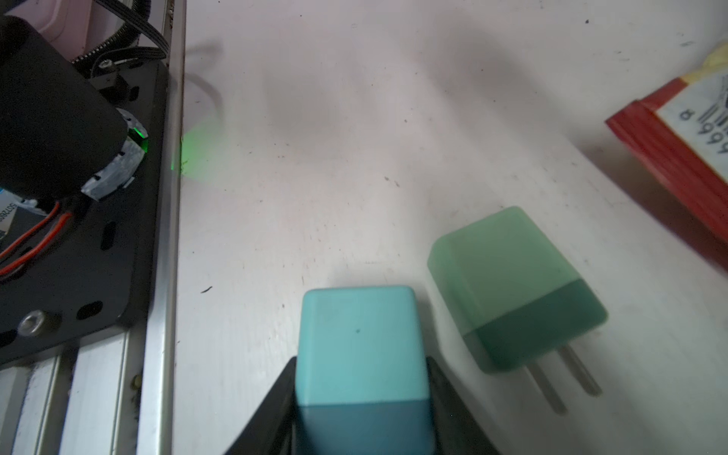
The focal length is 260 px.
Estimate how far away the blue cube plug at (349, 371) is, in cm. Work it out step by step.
Actual size ≈ 4.0 cm
Endpoints: (296, 374), (427, 369)
Size in pixels = √((427 - 296)² + (374 - 369)²) = 131 px
Distance = focal length · actual size / size in pixels = 260 · 4.0 / 131 = 7.9 cm
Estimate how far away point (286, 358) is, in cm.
10.5
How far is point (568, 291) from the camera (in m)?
0.082
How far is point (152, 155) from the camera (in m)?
0.155
